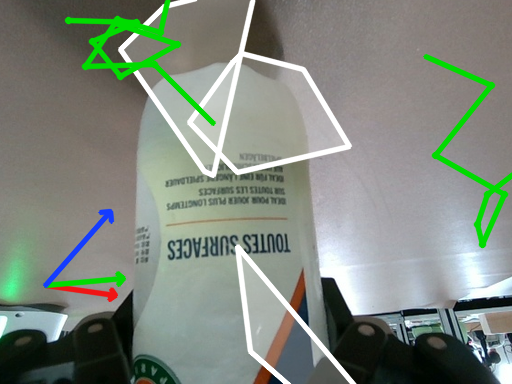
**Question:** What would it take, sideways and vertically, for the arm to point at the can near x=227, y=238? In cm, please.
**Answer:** 0.0 centimetres to the left and 4.5 centimetres up

